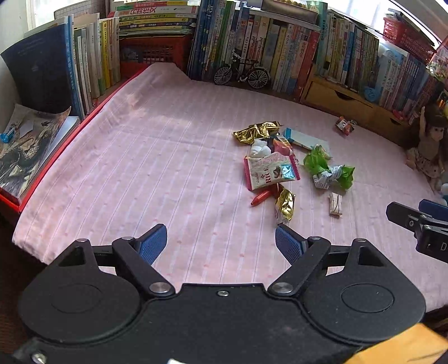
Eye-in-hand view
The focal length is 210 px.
Input: Which is the far one, the surface at column 350, row 95 or the white-and-blue box at column 305, row 139?
Output: The surface at column 350, row 95
Input: Depth estimate for the crumpled green wrapper at column 327, row 169, please.
Output: Approx. 14.6 inches
Input: What is the direct line distance between the pink bed cover at column 157, row 168 and the pink rice snack bag at column 270, row 172?
Output: Approx. 7.7 inches
Input: Is the surface at column 188, row 44 less than 34 inches away from where the picture was taken? True or false?
Output: True
Input: Report the point-to-point distance between the crumpled green wrapper at column 327, row 169 and the surface at column 205, row 274.
Output: Approx. 11.5 inches
Input: So how far is the gold wrapper at column 284, row 206 from the surface at column 350, row 95?
Output: Approx. 19.4 inches
Input: Say how far the small white packet at column 335, row 203 is from the white-and-blue box at column 305, row 139.
Output: Approx. 7.2 inches
Input: In the actual world, the surface at column 188, row 44 is how far from the surface at column 150, row 220?
Output: Approx. 19.8 inches
